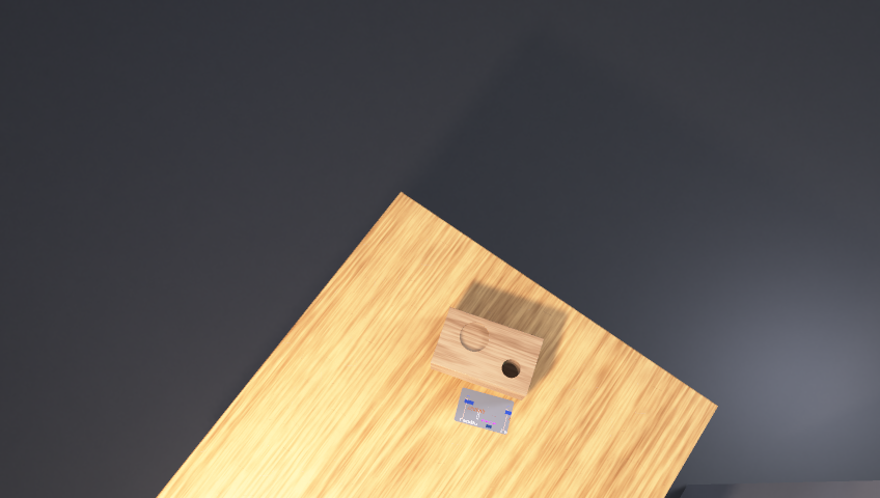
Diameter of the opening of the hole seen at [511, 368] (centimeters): 3 centimetres
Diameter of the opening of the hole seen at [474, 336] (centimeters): 5 centimetres
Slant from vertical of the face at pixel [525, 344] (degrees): 90°
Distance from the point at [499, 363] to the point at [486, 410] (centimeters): 9 centimetres
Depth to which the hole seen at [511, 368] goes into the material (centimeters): 4 centimetres
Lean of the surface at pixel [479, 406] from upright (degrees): 90°
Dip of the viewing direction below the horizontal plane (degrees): 72°
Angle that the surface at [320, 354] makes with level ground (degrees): 0°
